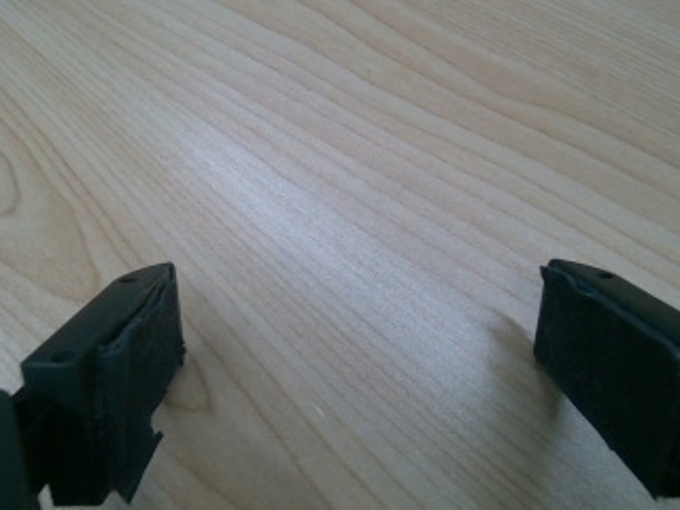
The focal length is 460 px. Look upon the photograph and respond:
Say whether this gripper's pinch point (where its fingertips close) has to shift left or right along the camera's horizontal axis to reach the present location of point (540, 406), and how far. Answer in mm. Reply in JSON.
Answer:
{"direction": "right", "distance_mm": 40}

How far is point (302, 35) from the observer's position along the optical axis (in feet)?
0.519

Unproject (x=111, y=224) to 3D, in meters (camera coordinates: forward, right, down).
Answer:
(0.119, -0.060, -0.008)

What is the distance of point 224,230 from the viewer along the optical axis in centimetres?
12.0

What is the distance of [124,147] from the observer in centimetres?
13.1

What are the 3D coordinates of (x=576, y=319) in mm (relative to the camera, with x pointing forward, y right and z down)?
(80, 40, 11)

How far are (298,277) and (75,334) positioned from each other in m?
0.059

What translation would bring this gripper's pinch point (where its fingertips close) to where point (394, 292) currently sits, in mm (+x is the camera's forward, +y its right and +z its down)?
(1, 9, 3)

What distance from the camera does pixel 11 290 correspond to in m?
0.109

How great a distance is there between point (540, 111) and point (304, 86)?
7.3 cm

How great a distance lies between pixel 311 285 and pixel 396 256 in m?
0.023

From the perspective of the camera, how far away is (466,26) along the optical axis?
163 millimetres

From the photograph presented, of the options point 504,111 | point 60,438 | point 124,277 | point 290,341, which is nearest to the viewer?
point 60,438

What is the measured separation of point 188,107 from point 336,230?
0.063 metres

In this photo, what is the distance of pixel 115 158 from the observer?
0.129 metres

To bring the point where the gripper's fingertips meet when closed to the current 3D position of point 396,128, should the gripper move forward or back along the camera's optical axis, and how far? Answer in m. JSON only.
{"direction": "forward", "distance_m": 0.026}

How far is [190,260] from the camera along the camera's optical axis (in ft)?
0.379

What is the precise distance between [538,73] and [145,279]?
0.451 ft

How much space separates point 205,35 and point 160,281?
11.2 cm

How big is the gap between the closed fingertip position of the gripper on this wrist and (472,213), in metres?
0.038

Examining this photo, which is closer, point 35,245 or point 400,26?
point 35,245

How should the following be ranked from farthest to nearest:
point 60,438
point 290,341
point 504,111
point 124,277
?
point 504,111, point 290,341, point 124,277, point 60,438

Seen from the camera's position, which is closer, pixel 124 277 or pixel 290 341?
pixel 124 277

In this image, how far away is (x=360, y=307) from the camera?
11.2 centimetres

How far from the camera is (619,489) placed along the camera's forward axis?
97mm

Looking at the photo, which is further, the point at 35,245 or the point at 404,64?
the point at 404,64

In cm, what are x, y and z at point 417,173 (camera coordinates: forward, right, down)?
(13.1, 2.2, -2.3)
